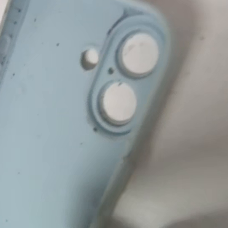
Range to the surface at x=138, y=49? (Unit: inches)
4.0in
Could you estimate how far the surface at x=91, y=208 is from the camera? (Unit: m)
0.111m
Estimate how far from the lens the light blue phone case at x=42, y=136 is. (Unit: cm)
12.0cm
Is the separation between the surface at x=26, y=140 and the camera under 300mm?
yep
